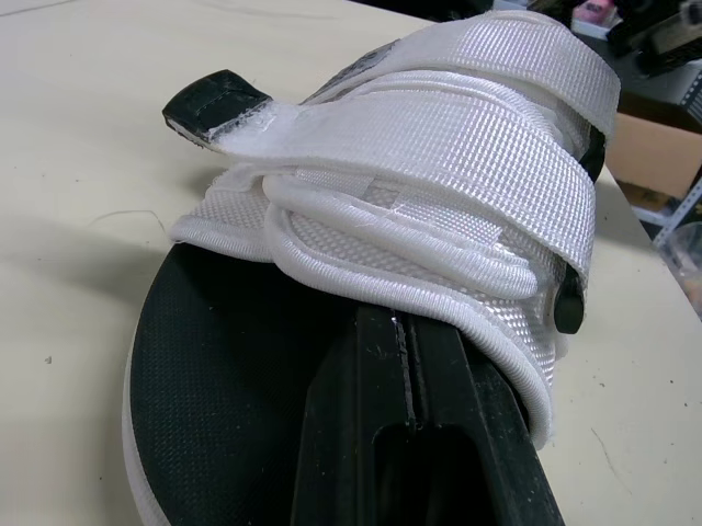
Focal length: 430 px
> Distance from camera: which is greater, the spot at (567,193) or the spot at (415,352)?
the spot at (567,193)
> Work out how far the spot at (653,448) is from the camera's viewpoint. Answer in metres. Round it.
approx. 0.11 meters
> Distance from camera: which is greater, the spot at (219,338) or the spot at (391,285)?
the spot at (219,338)
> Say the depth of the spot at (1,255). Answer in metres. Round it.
approx. 0.11 meters
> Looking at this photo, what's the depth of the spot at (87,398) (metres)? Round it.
approx. 0.09 meters
